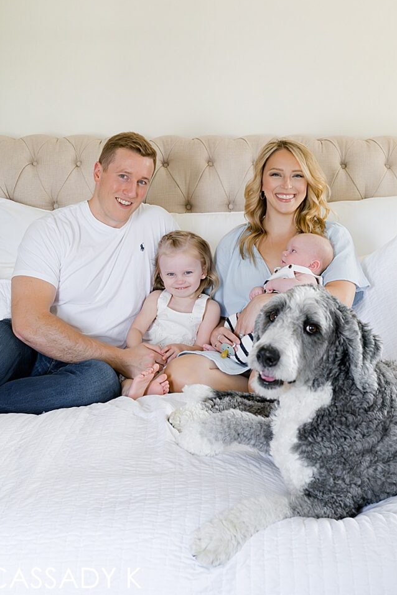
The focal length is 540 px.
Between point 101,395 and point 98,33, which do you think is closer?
point 101,395

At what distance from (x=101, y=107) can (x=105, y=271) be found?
116 cm

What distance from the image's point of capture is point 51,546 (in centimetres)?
103

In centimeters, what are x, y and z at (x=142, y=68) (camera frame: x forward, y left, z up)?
(278, 29, 119)

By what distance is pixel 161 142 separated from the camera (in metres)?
2.63

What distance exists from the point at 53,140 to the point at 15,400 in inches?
57.0

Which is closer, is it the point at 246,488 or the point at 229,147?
the point at 246,488

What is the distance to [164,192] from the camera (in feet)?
8.57

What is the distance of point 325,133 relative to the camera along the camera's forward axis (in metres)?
2.79

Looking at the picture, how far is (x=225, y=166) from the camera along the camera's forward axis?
2.57 m

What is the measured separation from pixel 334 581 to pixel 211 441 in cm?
42

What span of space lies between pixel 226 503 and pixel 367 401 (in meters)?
0.36

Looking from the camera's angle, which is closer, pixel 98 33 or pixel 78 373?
pixel 78 373

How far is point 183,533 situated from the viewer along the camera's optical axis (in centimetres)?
104

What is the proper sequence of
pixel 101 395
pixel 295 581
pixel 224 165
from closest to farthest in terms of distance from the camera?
pixel 295 581 → pixel 101 395 → pixel 224 165

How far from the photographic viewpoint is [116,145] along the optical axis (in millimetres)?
2125

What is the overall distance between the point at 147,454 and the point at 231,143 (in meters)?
1.73

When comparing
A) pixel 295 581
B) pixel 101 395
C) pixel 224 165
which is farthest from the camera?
pixel 224 165

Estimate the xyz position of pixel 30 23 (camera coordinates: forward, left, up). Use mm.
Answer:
(2793, 874, 1424)

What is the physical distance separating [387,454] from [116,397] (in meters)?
0.97

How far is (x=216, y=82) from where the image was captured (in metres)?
2.77

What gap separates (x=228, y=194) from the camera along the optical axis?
2596 millimetres

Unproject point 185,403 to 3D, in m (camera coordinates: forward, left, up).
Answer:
(1.62, 0.04, -0.32)
